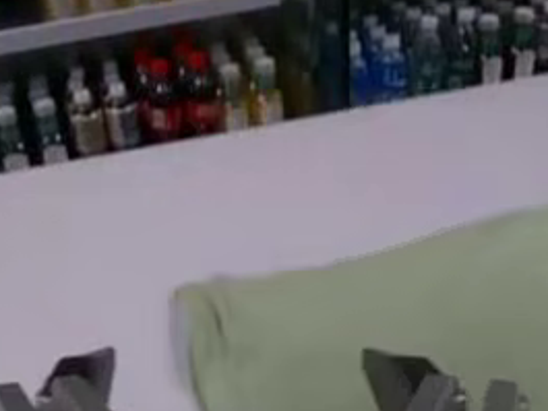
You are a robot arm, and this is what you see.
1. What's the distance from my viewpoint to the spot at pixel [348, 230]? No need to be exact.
46 cm
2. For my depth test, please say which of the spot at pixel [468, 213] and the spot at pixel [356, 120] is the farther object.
The spot at pixel [356, 120]
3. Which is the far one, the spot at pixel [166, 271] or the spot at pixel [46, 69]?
The spot at pixel [46, 69]
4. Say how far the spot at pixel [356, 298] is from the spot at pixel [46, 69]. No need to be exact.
115 cm
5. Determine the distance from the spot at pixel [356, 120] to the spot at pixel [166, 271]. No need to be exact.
24 cm
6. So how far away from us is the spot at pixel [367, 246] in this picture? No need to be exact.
45 cm
